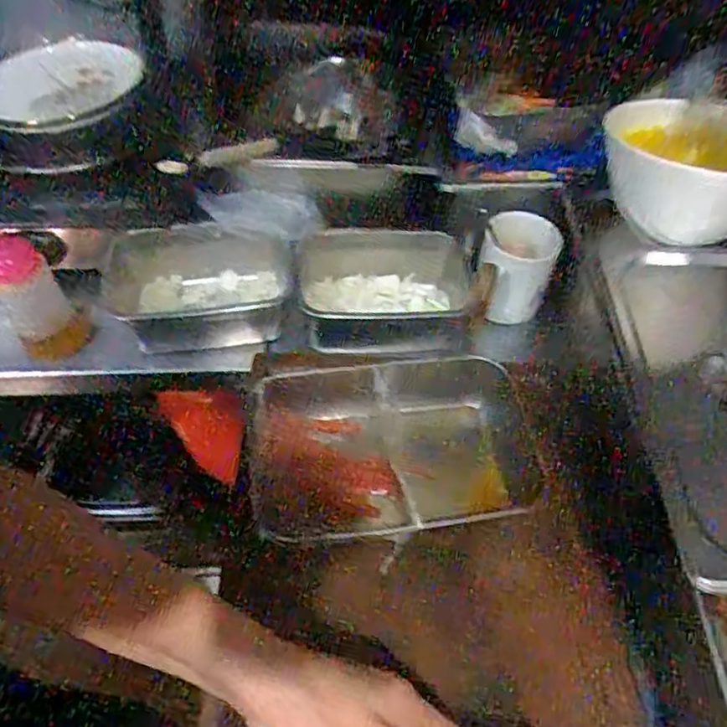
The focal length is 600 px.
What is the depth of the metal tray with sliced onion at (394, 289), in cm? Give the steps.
Opposite edges: (298, 289), (470, 289)
True size ≈ 18.9 cm
Size in the image = 470 − 298 = 172 px
Distance = focal length × true size / size in the image = 600 × 18.9 / 172 = 65.9 cm
